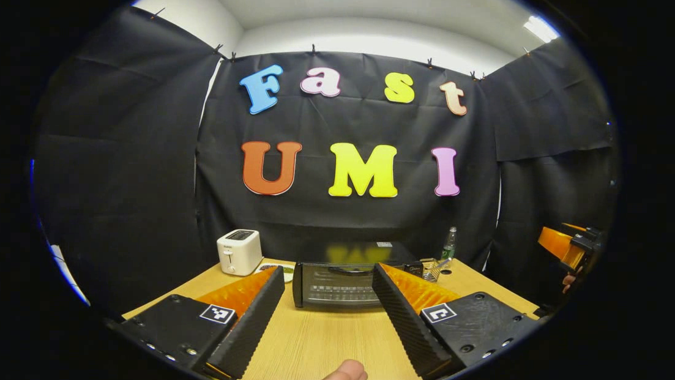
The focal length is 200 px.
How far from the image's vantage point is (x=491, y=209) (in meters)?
0.84

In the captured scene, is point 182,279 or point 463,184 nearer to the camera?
point 182,279

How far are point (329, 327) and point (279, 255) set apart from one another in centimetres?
55.2

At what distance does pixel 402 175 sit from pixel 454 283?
58.8 cm

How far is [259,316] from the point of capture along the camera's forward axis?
3.18 inches

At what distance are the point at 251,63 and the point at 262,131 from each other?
55.1cm

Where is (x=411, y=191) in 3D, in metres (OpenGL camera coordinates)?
(0.352, -0.012, -0.883)

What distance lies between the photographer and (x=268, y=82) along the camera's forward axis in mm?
860

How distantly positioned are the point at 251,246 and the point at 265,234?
0.764 ft

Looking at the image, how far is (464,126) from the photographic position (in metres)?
0.89

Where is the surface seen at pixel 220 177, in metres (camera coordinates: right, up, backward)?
(-0.561, 0.066, -0.820)

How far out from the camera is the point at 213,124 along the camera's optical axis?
807 mm

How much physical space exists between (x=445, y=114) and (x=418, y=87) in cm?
23.7

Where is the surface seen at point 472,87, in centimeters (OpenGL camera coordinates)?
(91.3, 75.7, -88.9)

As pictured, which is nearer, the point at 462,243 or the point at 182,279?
the point at 182,279

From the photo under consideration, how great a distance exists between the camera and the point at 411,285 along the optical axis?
10.8cm

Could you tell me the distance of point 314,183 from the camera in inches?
34.17

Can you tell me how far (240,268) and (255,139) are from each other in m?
0.66

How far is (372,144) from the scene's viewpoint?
0.89 metres

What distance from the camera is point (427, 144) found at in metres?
0.90
